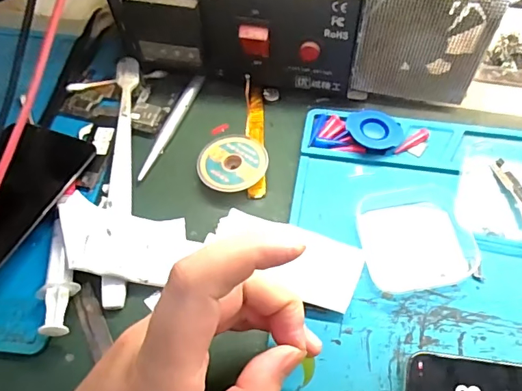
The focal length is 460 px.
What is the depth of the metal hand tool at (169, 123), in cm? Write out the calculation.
Edges: (200, 76), (137, 181)
Real size parallel to the image plane ≈ 8.6 cm
Size in pixels = √((200 - 137)² + (181 - 76)²) = 122 px
Depth = focal length · real size / size in pixels = 460 · 8.6 / 122 = 32.4 cm
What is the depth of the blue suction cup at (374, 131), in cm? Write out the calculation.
Edges: (347, 130), (403, 130)
Real size parallel to the image plane ≈ 3.8 cm
Size in pixels = 403 - 347 = 56 px
Depth = focal length · real size / size in pixels = 460 · 3.8 / 56 = 31.2 cm
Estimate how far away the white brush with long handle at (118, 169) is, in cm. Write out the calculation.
Edges: (128, 57), (112, 309)
Real size parallel to the image plane ≈ 16.3 cm
Size in pixels = √((128 - 112)² + (309 - 57)²) = 253 px
Depth = focal length · real size / size in pixels = 460 · 16.3 / 253 = 29.6 cm
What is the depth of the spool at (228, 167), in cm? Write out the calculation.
Edges: (196, 163), (268, 163)
Real size parallel to the image plane ≈ 4.8 cm
Size in pixels = 268 - 196 = 72 px
Depth = focal length · real size / size in pixels = 460 · 4.8 / 72 = 30.7 cm
